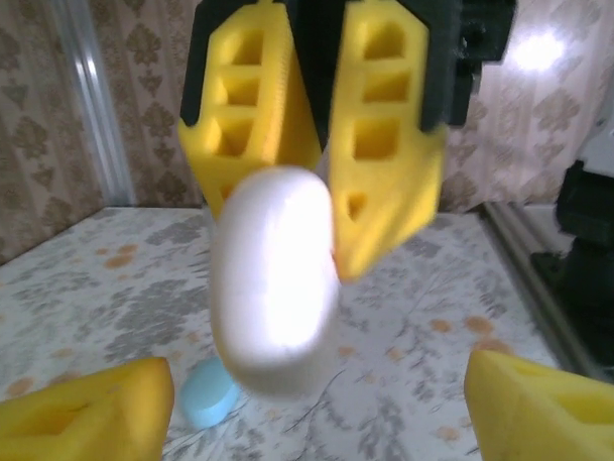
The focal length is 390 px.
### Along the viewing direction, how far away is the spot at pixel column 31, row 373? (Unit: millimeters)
370

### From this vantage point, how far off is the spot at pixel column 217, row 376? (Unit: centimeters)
31.9

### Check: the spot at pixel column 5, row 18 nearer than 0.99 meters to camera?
Yes

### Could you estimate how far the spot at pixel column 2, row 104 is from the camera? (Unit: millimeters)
590

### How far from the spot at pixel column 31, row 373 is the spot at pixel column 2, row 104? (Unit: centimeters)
43.9

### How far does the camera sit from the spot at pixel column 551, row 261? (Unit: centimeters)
48.5

